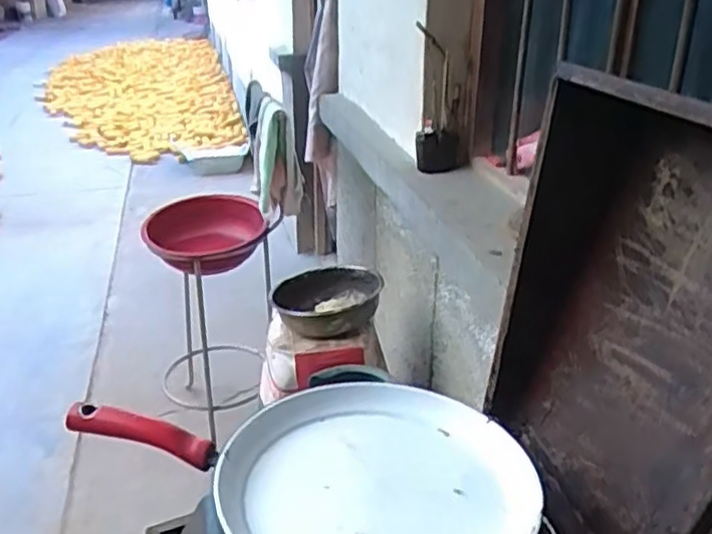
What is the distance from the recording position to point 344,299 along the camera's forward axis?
4.775ft

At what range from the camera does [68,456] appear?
6.506 feet

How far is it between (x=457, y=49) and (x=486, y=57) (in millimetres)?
56

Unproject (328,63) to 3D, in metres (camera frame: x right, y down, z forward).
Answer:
(-0.079, -0.587, 2.020)

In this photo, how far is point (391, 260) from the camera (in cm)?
166.7

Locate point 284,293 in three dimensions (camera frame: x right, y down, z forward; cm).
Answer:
(-15.0, 5.6, 146.4)

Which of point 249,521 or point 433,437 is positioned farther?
point 433,437

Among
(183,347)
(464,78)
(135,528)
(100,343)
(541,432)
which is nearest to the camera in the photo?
(541,432)

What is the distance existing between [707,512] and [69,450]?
182.2cm

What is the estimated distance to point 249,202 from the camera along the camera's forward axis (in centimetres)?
200.9

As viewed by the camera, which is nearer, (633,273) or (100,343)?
(633,273)

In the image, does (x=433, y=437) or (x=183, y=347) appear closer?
(x=433, y=437)

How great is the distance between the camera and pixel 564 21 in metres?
1.103

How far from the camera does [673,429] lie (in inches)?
25.74

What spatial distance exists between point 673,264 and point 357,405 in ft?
1.181

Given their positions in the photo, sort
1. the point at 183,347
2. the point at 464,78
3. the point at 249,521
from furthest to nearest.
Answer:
the point at 183,347, the point at 464,78, the point at 249,521

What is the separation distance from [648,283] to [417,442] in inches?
11.31

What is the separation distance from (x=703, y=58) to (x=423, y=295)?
750 millimetres

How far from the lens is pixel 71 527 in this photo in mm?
1777

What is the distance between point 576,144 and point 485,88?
61.5 centimetres

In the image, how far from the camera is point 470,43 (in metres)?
1.323

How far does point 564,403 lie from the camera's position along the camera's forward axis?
2.610 feet

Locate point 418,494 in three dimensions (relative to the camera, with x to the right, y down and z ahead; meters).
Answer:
(0.061, 0.226, 0.699)
